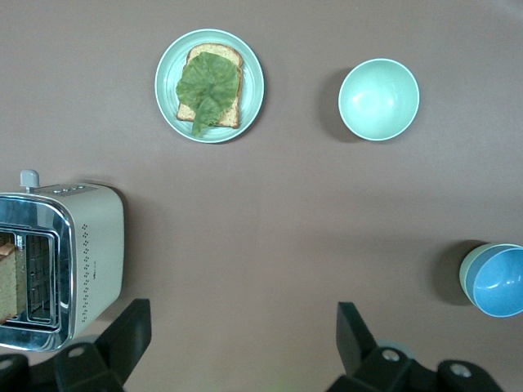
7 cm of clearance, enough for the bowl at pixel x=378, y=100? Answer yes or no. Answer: no
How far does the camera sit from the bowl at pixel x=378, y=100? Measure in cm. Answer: around 58 cm
